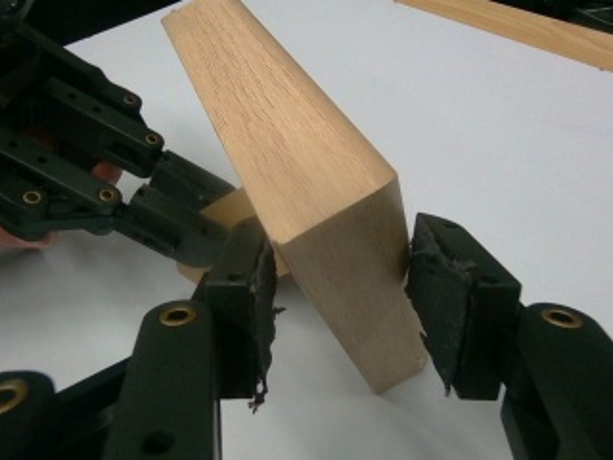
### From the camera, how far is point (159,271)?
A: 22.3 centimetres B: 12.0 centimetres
A: 22.3 centimetres

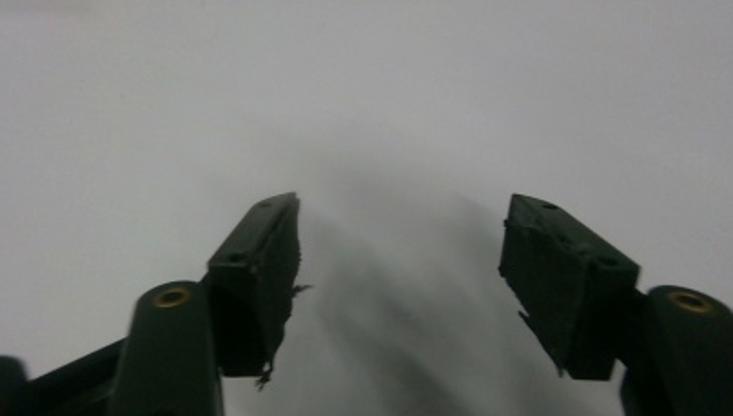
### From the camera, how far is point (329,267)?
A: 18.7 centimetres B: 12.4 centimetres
B: 12.4 centimetres

